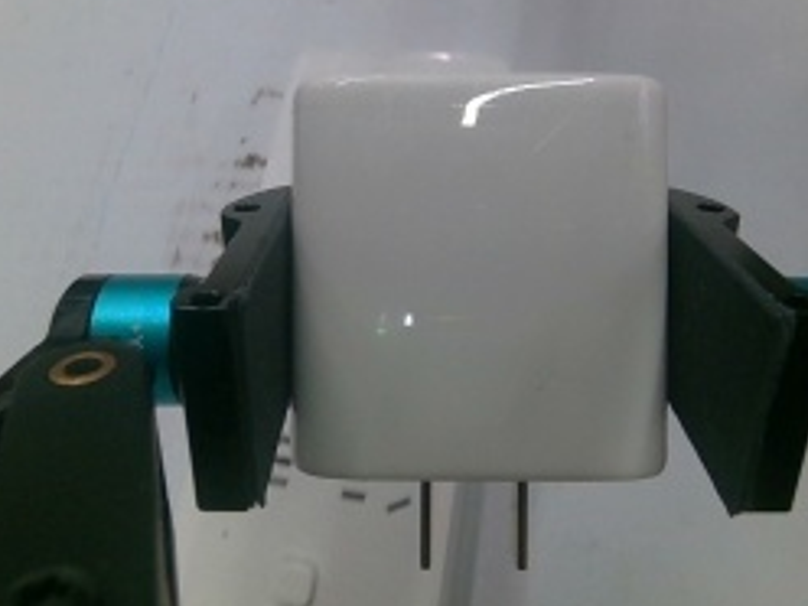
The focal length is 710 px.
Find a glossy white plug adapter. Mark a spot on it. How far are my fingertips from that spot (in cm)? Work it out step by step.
Where the fingertips would meet: at (467, 281), depth ≈ 11.4 cm
Glossy white plug adapter: at (480, 180), depth ≈ 7.8 cm
Forward = object depth - fingertip depth = 7.8 - 11.4 = -3.6 cm
Right of the fingertips ≈ -0.2 cm
Down from the fingertips ≈ -1.3 cm
Straight-line distance = √(forward² + right² + down²) = √((-3.6)² + (-0.2)² + (-1.3)²) = 3.8 cm
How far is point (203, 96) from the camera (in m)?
0.32
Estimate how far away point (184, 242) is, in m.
0.29
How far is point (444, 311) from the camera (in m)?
0.08
